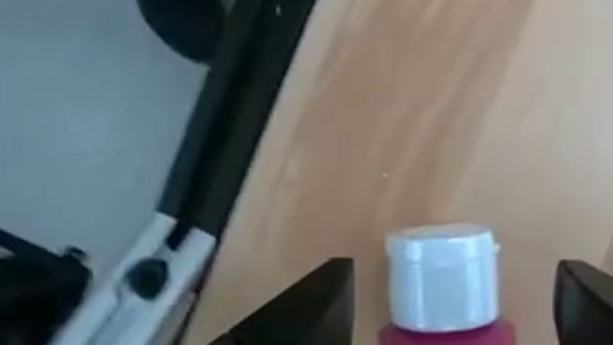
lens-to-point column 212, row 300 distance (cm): 17.6
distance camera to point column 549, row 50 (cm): 15.3
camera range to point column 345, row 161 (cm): 16.6
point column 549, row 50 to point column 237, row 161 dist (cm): 8.8
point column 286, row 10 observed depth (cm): 16.7
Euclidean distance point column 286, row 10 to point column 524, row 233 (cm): 8.6
